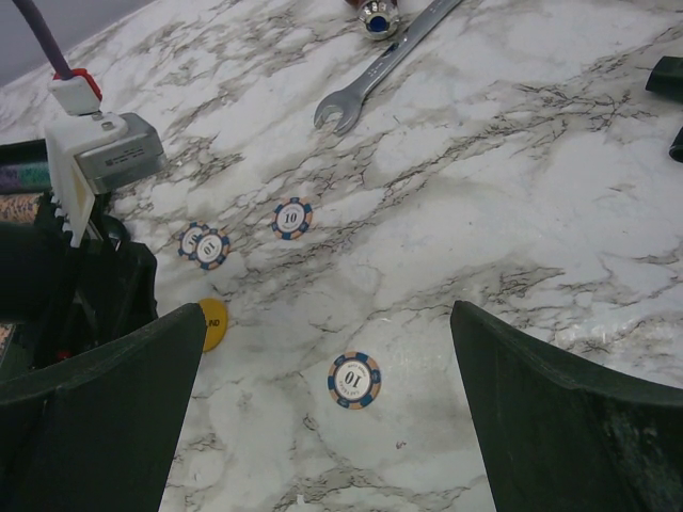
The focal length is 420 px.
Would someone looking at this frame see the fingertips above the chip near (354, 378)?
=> yes
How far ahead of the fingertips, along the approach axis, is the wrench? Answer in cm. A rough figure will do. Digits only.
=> 28
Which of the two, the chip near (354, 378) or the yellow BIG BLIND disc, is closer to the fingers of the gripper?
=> chip
